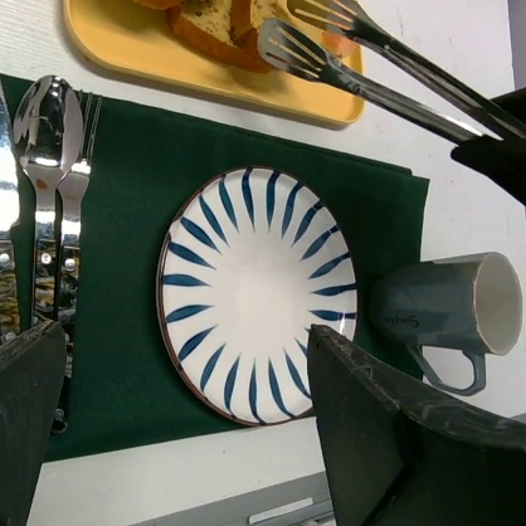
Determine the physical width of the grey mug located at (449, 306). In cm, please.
10.6 centimetres or so.
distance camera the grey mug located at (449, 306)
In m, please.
The depth is 0.397 metres.
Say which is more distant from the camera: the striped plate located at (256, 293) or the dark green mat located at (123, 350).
I'd go with the striped plate.
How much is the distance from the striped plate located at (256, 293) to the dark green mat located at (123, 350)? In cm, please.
~12.0 centimetres
